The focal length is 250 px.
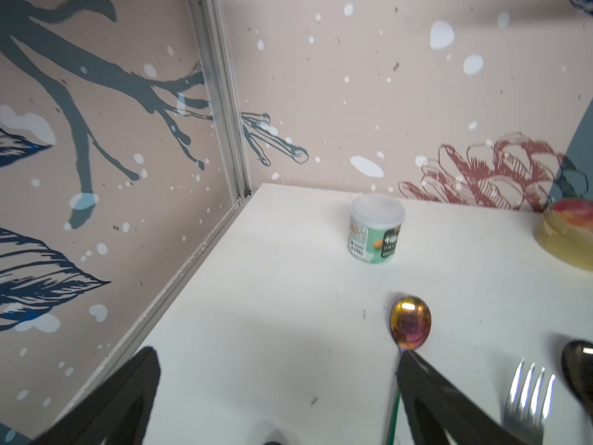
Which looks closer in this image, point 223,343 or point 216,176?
point 223,343

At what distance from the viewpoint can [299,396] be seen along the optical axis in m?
0.24

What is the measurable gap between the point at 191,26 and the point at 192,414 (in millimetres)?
491

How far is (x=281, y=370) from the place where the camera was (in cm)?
25.8

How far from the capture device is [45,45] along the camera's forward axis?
21.6 cm

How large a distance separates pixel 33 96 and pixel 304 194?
15.70 inches

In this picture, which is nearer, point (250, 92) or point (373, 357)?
point (373, 357)

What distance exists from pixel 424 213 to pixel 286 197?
0.820 feet

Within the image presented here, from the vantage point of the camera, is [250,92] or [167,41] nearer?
[167,41]

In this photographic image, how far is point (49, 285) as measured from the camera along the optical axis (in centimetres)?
24.7

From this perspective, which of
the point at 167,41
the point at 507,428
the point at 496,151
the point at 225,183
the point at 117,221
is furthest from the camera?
the point at 225,183

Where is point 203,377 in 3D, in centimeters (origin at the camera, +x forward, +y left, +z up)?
(25.4, 9.6, -14.9)

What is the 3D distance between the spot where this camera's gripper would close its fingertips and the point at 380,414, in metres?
0.19

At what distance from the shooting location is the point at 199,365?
26.3 cm

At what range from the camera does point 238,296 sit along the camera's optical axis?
1.077ft

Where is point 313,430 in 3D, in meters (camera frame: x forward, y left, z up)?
(0.220, -0.014, -0.168)

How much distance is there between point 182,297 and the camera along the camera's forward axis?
1.083ft

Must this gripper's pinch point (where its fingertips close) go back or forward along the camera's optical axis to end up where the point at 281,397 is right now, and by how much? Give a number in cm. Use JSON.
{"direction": "forward", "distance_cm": 14.3}

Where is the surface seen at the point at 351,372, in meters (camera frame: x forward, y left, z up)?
(0.255, -0.054, -0.140)

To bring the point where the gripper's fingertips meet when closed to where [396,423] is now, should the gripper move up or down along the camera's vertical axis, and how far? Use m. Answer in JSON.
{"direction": "down", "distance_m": 0.112}

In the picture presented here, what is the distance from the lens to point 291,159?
1.703ft

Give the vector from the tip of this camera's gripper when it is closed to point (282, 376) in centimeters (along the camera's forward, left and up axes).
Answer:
(15.8, 0.8, -9.6)

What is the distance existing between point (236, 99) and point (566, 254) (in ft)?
1.80

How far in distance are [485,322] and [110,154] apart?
0.47 metres

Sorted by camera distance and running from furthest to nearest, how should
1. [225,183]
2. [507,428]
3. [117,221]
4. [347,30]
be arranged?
[225,183] → [347,30] → [117,221] → [507,428]

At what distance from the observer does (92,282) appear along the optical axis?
0.29m

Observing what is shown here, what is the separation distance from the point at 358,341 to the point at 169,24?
46.7 centimetres
